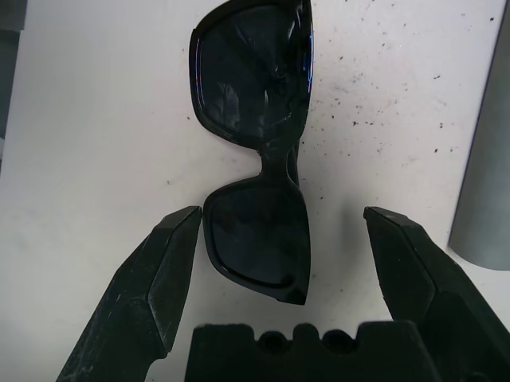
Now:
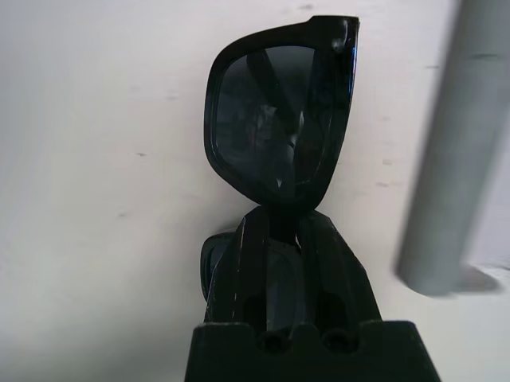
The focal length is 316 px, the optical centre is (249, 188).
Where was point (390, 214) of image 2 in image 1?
[446, 181]
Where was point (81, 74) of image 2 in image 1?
[138, 34]
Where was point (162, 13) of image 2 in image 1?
out of view
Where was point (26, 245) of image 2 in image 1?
[80, 210]
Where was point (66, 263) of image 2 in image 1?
[117, 229]
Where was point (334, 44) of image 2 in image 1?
moved
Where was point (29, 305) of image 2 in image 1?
[81, 272]
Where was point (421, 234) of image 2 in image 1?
[482, 200]
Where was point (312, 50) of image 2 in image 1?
moved
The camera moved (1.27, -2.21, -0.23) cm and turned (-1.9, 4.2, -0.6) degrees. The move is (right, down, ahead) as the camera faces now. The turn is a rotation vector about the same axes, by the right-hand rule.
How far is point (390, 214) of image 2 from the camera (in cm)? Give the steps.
In image 1: (446, 181)
Lens distortion: small
With the camera's turn undone = (446, 181) rotated by (1.9, -4.2, 0.6) degrees = (415, 173)
Shift in y = 173 - 214 = -41 px
Pixels from centre = 173 - 188 = -15 px
Depth = (focal length * move down - pixels from centre * move ahead) / shift = (316 * (-2.21) - (-15) * (-0.23)) / (-41) = (-698.36 - 3.45) / (-41) = -701.81 / (-41) = 17.1 cm
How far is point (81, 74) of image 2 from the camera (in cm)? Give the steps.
In image 1: (138, 34)
Lens distortion: small
With the camera's turn undone = (138, 34) rotated by (1.9, -4.2, 0.6) degrees = (111, 15)
Shift in y = 15 - 74 = -59 px
Pixels from centre = 15 - 188 = -173 px
Depth = (focal length * move down - pixels from centre * move ahead) / shift = (316 * (-2.21) - (-173) * (-0.23)) / (-59) = (-698.36 - 39.79) / (-59) = -738.15 / (-59) = 12.5 cm
